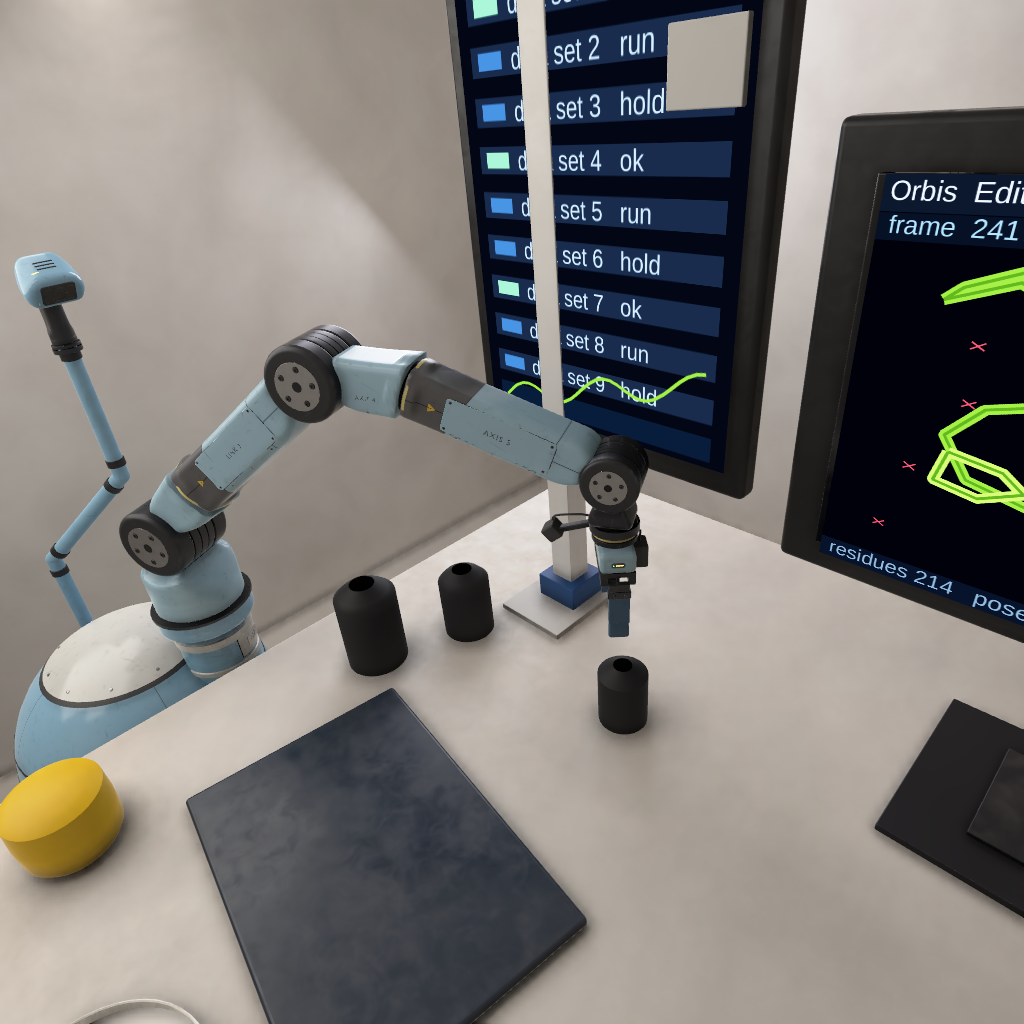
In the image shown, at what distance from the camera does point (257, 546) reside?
2.444 m

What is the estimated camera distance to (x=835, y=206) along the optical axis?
769 millimetres

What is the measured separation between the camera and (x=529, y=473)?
3.353m

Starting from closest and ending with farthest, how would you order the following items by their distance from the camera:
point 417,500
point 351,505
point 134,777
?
point 134,777 → point 351,505 → point 417,500

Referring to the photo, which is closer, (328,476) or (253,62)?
(253,62)

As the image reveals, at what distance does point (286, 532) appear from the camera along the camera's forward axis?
98.75 inches

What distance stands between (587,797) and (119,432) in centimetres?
172.0

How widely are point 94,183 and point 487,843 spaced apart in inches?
72.90

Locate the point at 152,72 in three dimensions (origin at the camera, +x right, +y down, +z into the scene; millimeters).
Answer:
(-925, -1131, 1786)

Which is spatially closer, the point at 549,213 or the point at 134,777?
the point at 549,213

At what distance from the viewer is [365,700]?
1.220 meters

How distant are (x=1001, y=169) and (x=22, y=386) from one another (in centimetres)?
208.6

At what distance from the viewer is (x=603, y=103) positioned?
2.907 ft

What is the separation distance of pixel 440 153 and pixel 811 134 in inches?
47.81

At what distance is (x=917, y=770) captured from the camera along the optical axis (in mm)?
996

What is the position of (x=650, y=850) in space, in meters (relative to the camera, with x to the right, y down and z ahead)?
(0.187, 0.458, 0.939)

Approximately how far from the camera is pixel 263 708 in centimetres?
122.4

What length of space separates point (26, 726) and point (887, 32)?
102.02 inches

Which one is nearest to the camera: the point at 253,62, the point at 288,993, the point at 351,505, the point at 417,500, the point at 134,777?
the point at 288,993

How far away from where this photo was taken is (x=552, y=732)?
44.28 inches

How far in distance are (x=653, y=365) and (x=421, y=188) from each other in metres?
1.789

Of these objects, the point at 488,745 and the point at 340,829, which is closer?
the point at 340,829

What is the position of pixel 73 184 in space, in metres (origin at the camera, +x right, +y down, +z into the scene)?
(-1.104, -0.824, 1.746)
